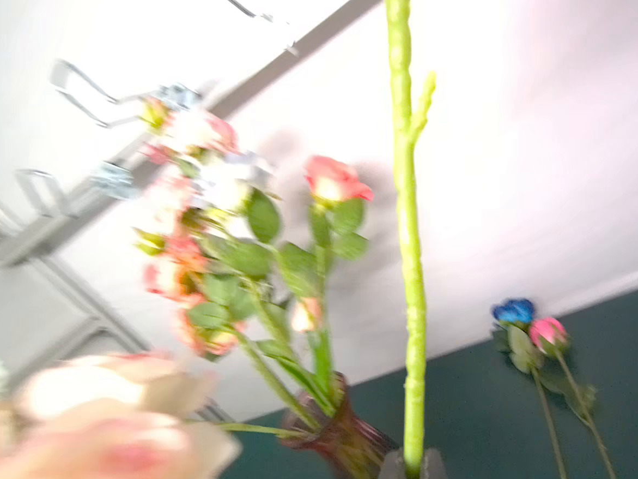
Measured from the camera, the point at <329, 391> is 46.9 cm away.
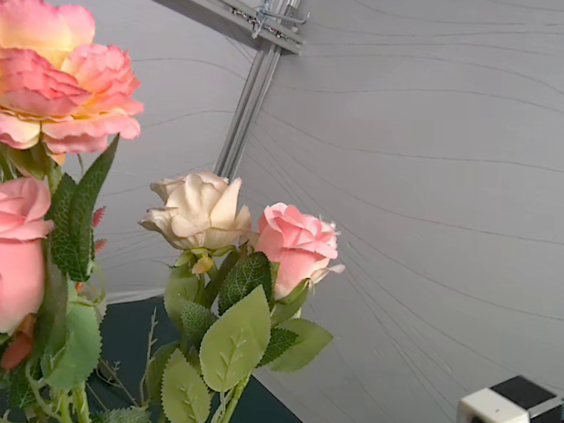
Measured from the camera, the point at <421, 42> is 86.2 cm away.
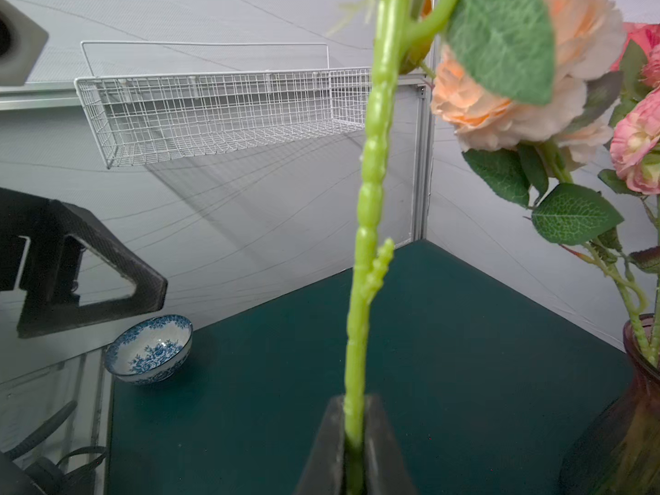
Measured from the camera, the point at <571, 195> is 15.9 cm away.
